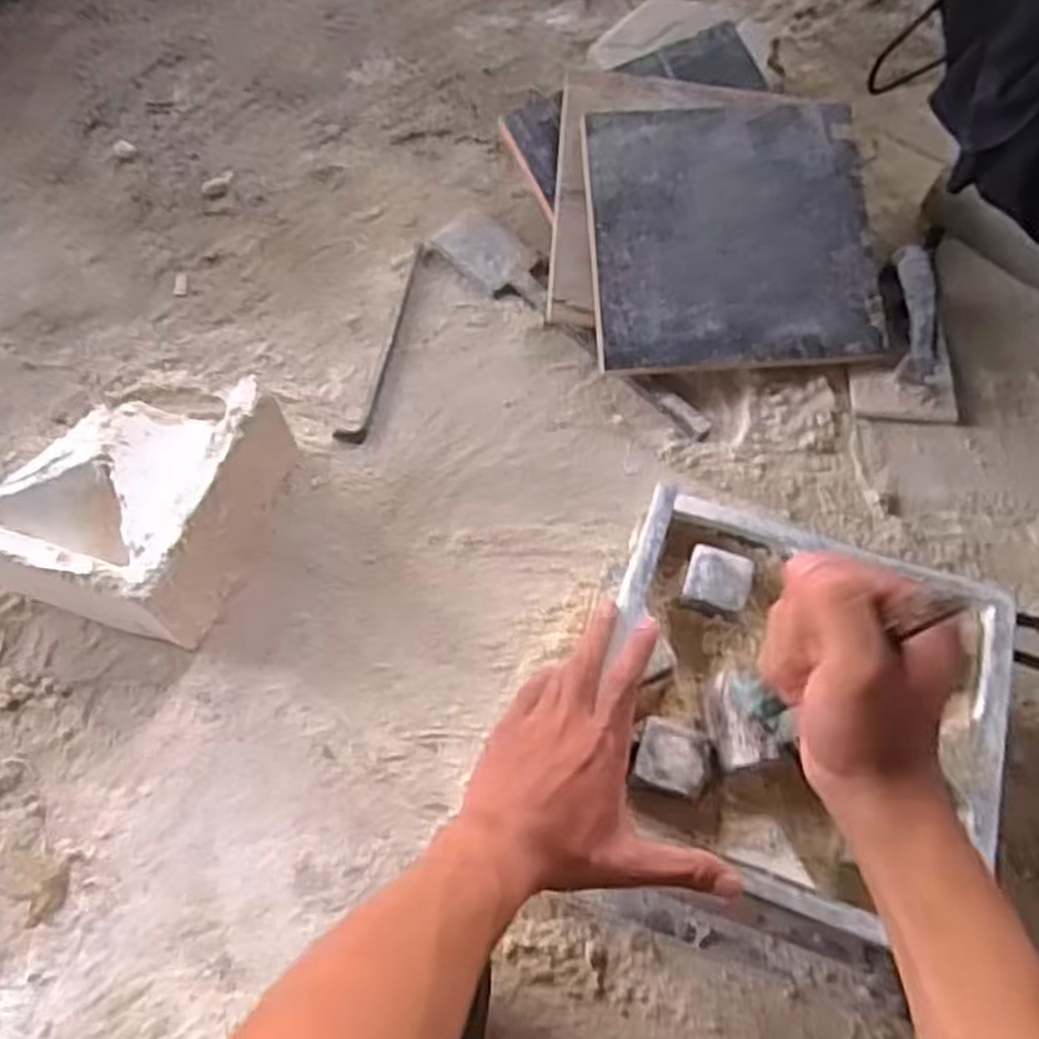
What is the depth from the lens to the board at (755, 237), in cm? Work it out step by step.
Edge pixels: (589, 237), (871, 237)
Physical size parallel to the image plane ≈ 25.1 cm
Apparent size = 871 - 589 = 282 px
Focal length ≈ 870 px
Depth = focal length · physical size / apparent size = 870 · 25.1 / 282 = 77.4 cm
